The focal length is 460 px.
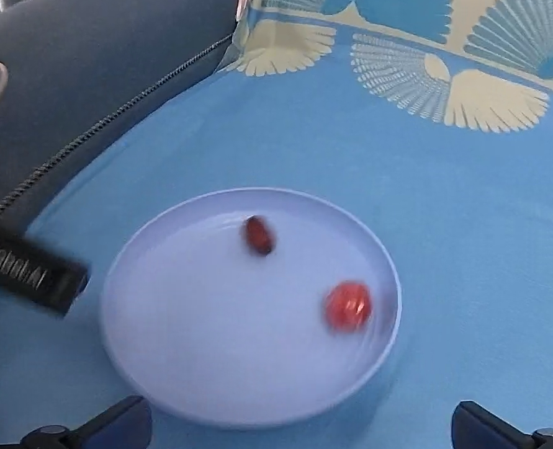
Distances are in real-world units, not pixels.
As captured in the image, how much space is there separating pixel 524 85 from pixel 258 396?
524 mm

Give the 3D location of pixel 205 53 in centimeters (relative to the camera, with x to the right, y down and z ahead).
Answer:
(-9.3, -22.4, 57.1)

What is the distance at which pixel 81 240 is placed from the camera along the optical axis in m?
0.360

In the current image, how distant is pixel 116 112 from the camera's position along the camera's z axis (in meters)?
0.449

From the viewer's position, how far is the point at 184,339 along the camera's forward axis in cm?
28.9

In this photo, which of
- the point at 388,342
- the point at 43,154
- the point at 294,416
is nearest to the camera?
the point at 294,416

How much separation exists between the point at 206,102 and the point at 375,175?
21.8cm

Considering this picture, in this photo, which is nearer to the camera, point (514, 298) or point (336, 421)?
point (336, 421)

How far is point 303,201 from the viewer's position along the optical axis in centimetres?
35.9

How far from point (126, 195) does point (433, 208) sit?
270 mm

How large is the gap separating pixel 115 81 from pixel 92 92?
1.37 inches

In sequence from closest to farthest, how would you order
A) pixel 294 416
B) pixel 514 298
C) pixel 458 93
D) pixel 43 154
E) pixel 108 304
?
1. pixel 294 416
2. pixel 108 304
3. pixel 514 298
4. pixel 43 154
5. pixel 458 93

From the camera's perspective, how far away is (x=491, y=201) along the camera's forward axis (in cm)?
39.1

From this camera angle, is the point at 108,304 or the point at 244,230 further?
the point at 244,230

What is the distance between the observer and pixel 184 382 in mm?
264

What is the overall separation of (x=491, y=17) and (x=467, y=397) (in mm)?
487

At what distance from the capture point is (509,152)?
0.447 metres

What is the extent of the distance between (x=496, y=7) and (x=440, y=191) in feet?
0.993

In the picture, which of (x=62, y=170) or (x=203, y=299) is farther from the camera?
(x=62, y=170)

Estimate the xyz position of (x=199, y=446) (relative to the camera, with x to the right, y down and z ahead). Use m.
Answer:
(-0.045, 0.124, 0.237)

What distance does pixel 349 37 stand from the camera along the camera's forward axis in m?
0.602

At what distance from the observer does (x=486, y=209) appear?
1.260 ft

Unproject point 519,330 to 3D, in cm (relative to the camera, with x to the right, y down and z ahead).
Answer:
(17.2, 7.1, 29.0)
